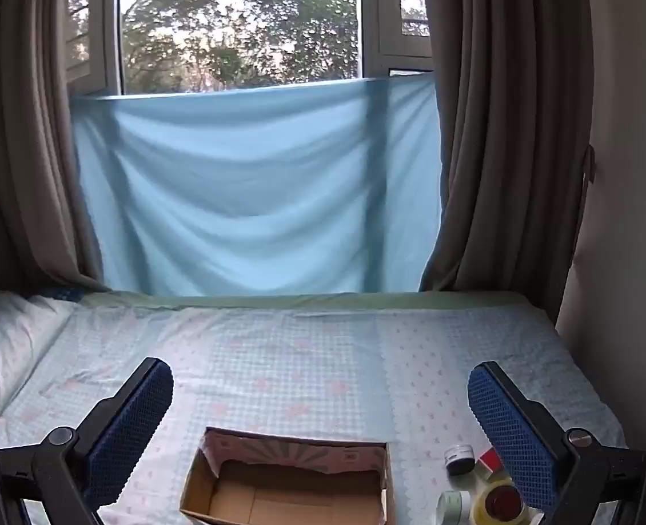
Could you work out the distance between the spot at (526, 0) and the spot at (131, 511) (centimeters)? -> It comes to 145.8 centimeters.
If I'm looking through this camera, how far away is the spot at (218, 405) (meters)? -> That's 0.700 meters.
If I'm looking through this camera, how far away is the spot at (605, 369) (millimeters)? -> 740 millimeters.
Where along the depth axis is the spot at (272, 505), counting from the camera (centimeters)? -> The spot at (272, 505) sits about 49.8 centimeters away.
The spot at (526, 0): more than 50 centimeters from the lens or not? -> Yes.
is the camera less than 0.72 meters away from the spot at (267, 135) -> No.
